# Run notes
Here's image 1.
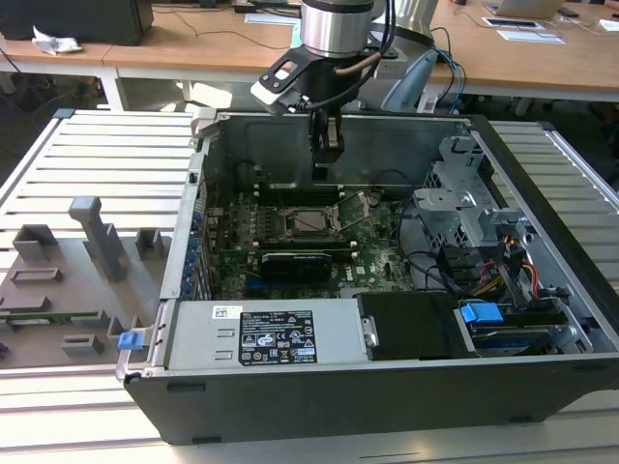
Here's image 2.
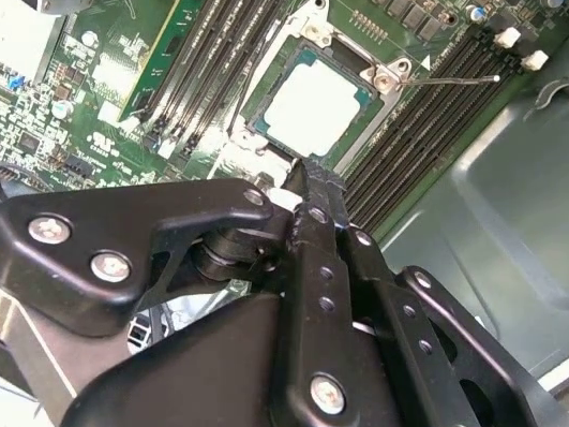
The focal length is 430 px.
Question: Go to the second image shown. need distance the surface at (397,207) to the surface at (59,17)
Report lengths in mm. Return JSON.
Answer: {"value_mm": 219}

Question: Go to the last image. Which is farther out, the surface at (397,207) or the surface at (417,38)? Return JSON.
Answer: {"value": "surface at (397,207)"}

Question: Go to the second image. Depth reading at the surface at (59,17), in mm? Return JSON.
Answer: {"value_mm": 215}

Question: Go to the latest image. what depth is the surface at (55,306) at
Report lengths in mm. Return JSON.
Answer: {"value_mm": 64}

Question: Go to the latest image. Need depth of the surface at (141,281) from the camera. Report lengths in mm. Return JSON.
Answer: {"value_mm": 70}

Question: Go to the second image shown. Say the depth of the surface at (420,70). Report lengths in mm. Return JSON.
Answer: {"value_mm": 232}

